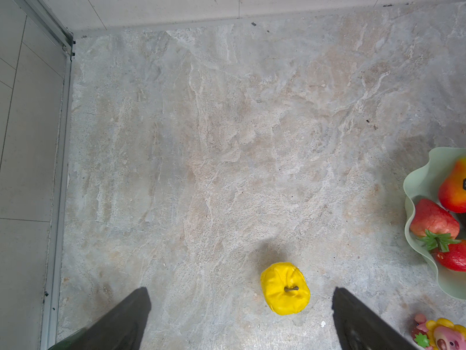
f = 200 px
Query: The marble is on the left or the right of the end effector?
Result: Right
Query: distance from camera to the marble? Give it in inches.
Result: ~14.5 in
